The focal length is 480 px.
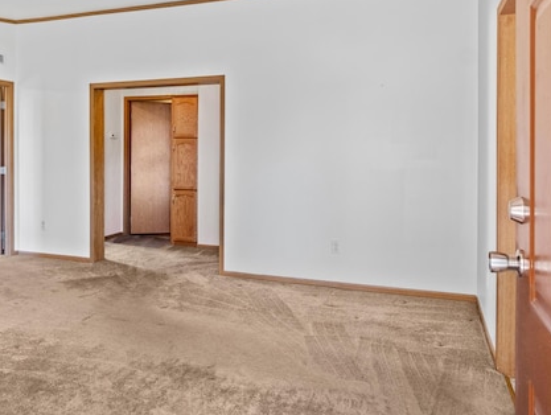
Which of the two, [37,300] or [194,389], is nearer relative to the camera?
[194,389]

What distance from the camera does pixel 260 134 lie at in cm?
446

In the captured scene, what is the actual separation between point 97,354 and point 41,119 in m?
3.40

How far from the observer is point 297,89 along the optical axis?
4296 millimetres

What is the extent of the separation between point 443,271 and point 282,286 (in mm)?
1391

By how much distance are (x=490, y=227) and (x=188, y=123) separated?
14.0 ft

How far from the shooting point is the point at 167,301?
4.03 meters

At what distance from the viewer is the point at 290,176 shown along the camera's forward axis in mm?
4419

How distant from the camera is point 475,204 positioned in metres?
3.92

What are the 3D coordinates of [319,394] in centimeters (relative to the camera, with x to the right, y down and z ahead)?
(22, 93, 253)

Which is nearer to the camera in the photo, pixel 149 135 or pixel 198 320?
pixel 198 320

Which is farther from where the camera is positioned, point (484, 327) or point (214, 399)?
point (484, 327)

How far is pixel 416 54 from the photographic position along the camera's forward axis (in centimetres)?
392

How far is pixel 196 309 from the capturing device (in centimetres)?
383

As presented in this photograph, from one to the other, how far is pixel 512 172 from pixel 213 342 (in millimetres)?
2074

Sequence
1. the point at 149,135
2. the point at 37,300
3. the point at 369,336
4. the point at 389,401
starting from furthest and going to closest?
the point at 149,135 → the point at 37,300 → the point at 369,336 → the point at 389,401

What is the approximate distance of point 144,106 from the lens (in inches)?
271

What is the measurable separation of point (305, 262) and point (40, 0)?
11.7 ft

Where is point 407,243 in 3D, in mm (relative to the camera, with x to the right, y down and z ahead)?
(1110, 297, 4123)

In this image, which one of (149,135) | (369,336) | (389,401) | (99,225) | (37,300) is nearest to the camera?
(389,401)

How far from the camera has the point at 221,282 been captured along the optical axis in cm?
460

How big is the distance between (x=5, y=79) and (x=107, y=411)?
14.4 feet

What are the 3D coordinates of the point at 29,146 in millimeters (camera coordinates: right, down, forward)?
(-2787, -702, 5436)
